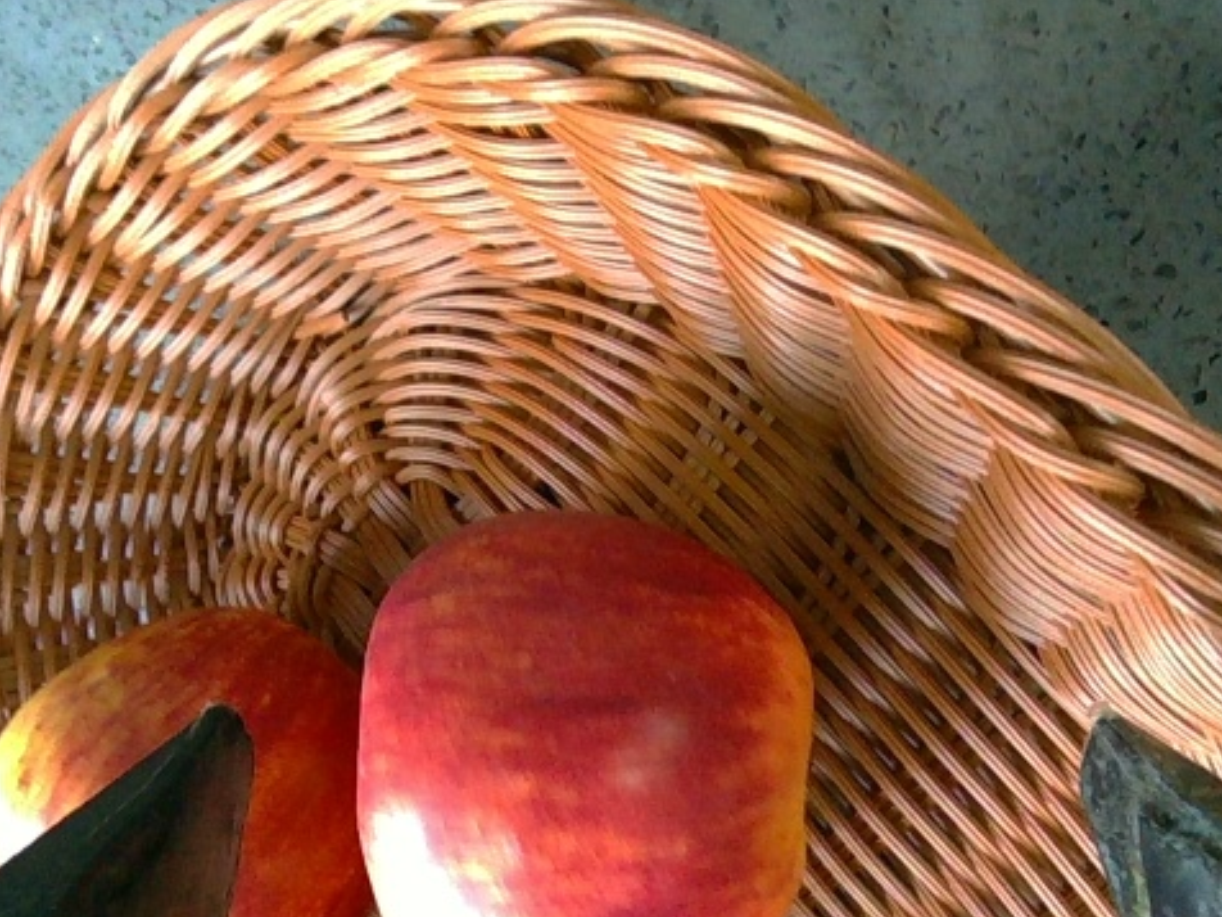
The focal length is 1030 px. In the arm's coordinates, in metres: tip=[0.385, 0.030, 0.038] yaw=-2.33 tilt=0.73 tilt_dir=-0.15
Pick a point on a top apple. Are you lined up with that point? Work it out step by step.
Top apple: at (589, 759)
Where the gripper would land, going straight down: (759, 707)
Error right in the picture ~ -0.017 m
Error up in the picture ~ -0.005 m
Picture right, in the arm's axes = (cos(yaw), sin(yaw)) = (cos(-2.33), sin(-2.33)) = (-0.688, -0.725)
Picture up, in the arm's axes = (-sin(yaw), cos(yaw)) = (0.725, -0.688)
Move = error right * picture right + error up * picture up = -0.017 * (-0.688, -0.725) + (-0.005) * (0.725, -0.688) = (0.008, 0.016) m
Target = tip + move = (0.385, 0.030) + (0.008, 0.016) = (0.393, 0.046) m
Length of the move = sqrt(0.008**2 + 0.016**2) = 0.018 m
Lined up (within 0.02 m)? 0.018 < 0.02, so yes
